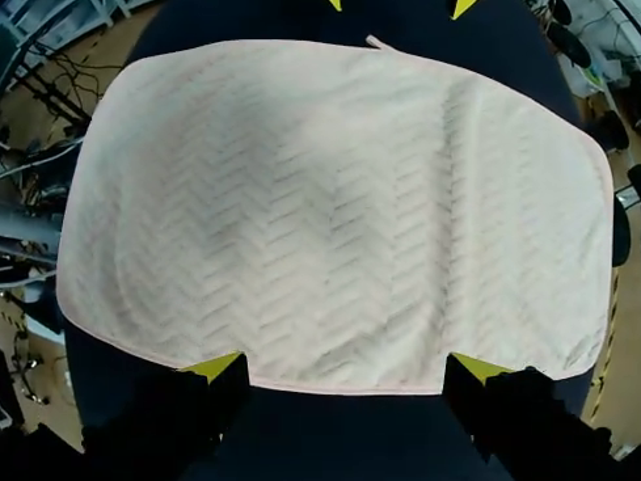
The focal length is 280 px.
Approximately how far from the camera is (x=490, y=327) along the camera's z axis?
20.8 cm

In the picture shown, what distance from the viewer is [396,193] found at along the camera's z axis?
230 mm

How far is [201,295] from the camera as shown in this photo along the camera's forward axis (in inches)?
8.61

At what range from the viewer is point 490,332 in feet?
0.678

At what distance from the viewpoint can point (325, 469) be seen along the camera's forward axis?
19.5cm

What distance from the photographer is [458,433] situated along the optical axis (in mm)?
196

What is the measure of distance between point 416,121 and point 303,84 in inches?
4.60

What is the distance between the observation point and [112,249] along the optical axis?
22.1 centimetres

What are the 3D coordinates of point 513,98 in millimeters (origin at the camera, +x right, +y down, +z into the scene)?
(221, -177, 238)

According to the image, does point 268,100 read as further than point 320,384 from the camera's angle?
Yes

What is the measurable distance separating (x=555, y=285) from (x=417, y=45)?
1.030ft

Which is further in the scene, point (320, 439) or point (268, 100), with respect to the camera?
point (268, 100)

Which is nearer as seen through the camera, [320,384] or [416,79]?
[320,384]

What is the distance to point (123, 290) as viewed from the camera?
21.6 cm

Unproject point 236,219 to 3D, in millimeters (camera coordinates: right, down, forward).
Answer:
(-72, -19, 229)

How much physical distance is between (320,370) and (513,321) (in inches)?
7.34

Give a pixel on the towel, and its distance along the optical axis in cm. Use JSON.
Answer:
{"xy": [332, 203], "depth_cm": 23.1}
